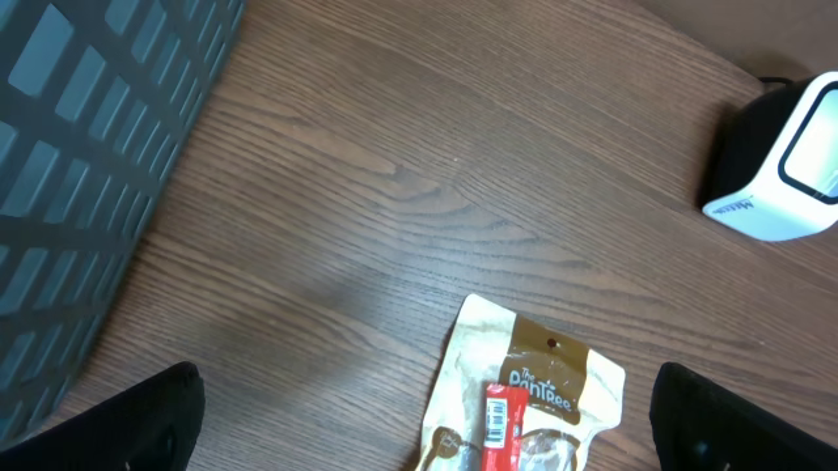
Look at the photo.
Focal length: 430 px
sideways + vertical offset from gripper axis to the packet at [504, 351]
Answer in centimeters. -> 6.4 centimeters to the right, 14.9 centimeters down.
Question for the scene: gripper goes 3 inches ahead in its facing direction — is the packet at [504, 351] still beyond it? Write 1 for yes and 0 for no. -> 1
